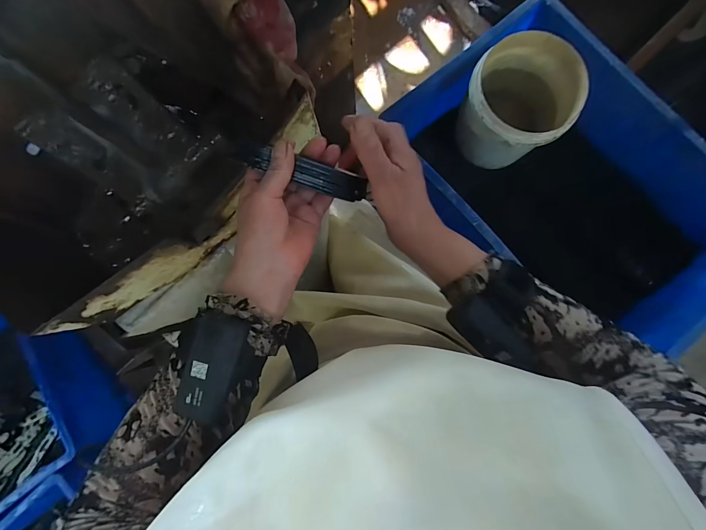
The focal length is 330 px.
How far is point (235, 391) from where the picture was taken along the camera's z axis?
0.854ft

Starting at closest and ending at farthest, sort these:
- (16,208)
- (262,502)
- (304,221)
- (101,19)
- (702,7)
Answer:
(262,502) < (304,221) < (101,19) < (16,208) < (702,7)

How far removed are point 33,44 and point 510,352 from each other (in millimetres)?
580

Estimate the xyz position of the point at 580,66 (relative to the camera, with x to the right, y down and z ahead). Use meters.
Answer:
(0.319, -0.278, 0.462)

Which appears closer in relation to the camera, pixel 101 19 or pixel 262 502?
pixel 262 502

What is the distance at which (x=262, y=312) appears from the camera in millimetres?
266

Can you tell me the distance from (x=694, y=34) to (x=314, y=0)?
0.937 m

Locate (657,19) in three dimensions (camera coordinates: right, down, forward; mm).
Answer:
(785, -634, 849)

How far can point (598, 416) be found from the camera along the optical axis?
0.581ft

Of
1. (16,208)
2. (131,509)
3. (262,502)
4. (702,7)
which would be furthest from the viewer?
(702,7)

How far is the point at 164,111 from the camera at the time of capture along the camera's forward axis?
1.647 ft

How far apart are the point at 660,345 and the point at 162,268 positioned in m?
0.721

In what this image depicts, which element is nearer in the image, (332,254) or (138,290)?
(138,290)

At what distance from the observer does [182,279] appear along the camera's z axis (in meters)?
0.518

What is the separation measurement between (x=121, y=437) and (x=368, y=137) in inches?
11.78

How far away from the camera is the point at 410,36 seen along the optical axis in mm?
1349

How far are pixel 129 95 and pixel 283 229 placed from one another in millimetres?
368

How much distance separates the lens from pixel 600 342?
0.861 feet

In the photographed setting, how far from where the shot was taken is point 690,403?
0.211m

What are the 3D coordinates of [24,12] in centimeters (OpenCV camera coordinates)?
(-34.1, -26.1, 34.1)

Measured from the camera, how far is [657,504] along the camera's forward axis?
138mm

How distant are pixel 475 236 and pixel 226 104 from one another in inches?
18.82

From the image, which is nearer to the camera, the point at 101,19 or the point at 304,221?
the point at 304,221
